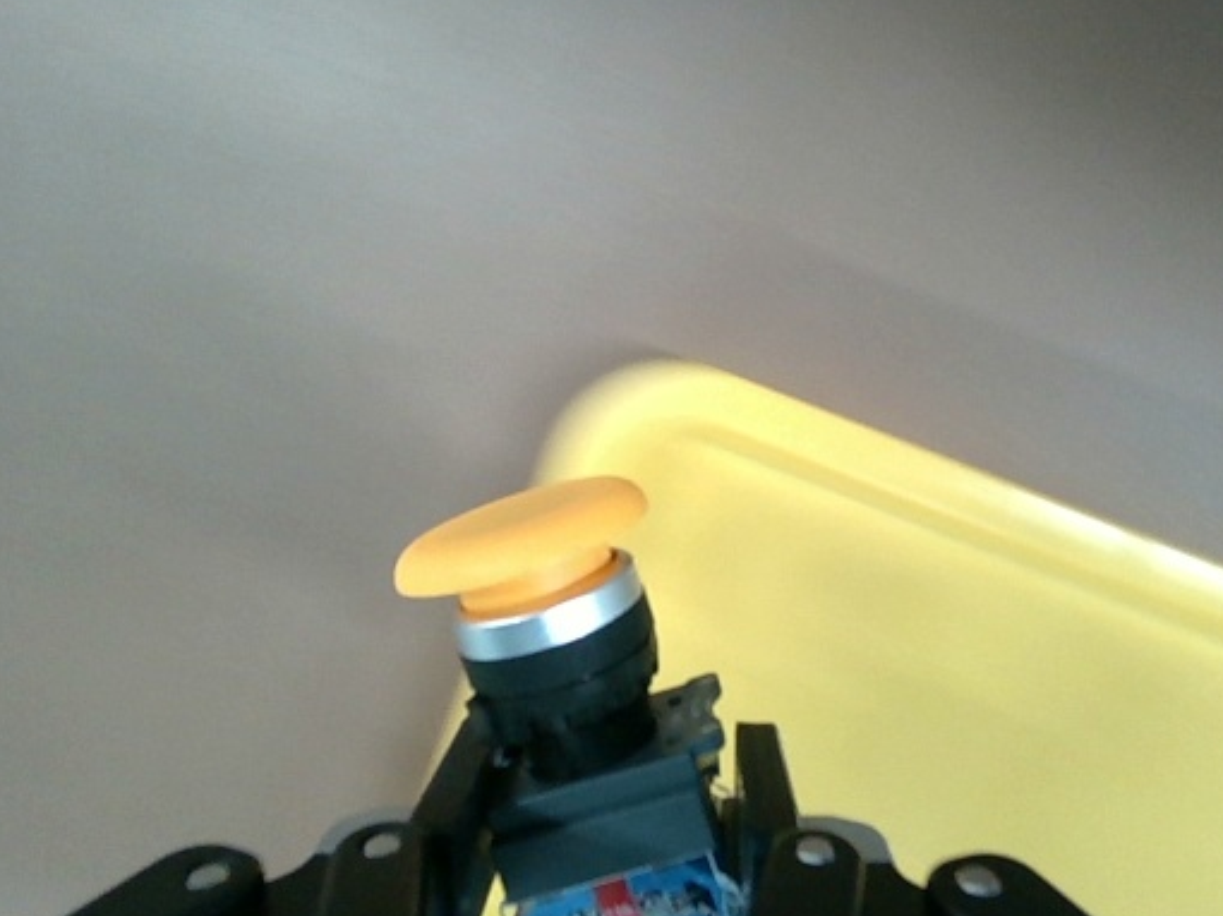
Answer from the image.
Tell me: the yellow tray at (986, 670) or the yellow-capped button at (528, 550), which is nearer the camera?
the yellow-capped button
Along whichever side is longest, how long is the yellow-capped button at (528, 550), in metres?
0.036 m
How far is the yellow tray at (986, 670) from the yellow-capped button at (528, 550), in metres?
0.210 m
